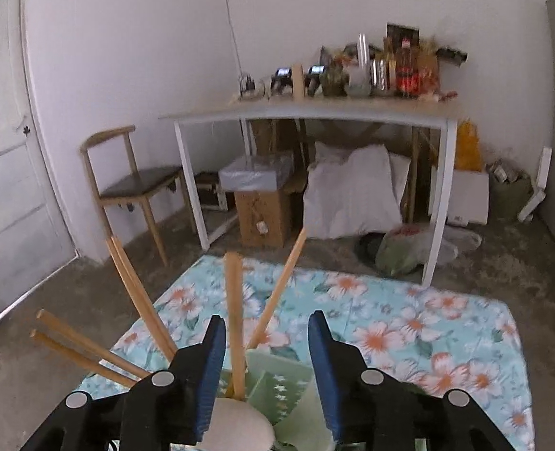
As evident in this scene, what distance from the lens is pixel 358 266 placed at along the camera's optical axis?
131.8 cm

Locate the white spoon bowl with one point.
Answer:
[239,431]

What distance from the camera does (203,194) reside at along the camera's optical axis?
1.965 meters

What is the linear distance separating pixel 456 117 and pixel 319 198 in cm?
82.2

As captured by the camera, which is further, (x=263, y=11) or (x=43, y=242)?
(x=263, y=11)

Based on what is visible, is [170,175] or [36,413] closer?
[36,413]

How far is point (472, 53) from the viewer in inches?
54.40

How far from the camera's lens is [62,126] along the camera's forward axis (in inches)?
48.39

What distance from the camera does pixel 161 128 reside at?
1.781m

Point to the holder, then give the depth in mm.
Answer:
(287, 394), 198 mm

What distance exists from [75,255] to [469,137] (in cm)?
259.2

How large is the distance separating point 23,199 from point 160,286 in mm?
1001

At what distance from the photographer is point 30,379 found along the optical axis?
779mm

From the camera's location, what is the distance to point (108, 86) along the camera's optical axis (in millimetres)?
1396

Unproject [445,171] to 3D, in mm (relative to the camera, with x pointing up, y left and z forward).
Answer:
(178, -520, 803)

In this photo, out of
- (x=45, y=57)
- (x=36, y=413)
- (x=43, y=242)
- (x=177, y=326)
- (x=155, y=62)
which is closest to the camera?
(x=177, y=326)

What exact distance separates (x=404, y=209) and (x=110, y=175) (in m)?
1.679

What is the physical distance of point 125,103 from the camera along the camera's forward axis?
152.1 cm

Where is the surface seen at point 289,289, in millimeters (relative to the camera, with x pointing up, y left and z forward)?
(-94, -18, 427)
